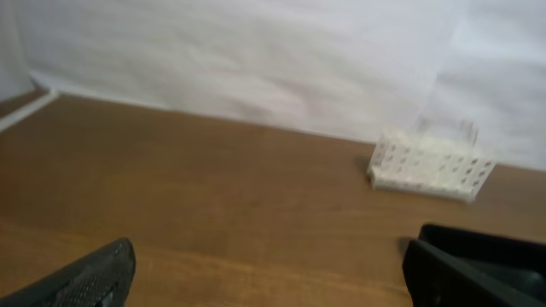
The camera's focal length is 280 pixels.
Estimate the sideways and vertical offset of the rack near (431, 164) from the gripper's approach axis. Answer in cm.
24.6 cm right / 14.1 cm down
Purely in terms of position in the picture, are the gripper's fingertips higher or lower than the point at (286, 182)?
lower
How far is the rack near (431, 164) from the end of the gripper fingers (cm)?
44.3 cm
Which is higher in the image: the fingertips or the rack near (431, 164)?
the rack near (431, 164)
